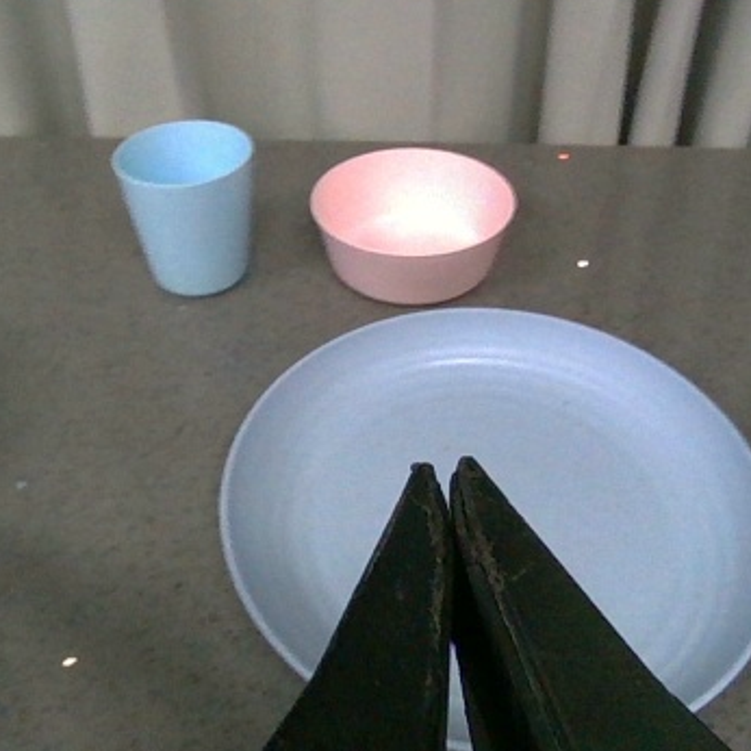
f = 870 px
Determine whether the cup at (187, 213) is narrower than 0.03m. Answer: No.
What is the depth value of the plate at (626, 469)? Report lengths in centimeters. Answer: 38.6cm.
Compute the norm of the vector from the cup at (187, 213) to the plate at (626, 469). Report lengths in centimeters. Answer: 25.5cm.
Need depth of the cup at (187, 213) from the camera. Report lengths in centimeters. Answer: 46.1cm.
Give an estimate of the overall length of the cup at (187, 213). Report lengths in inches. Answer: 4.0in.
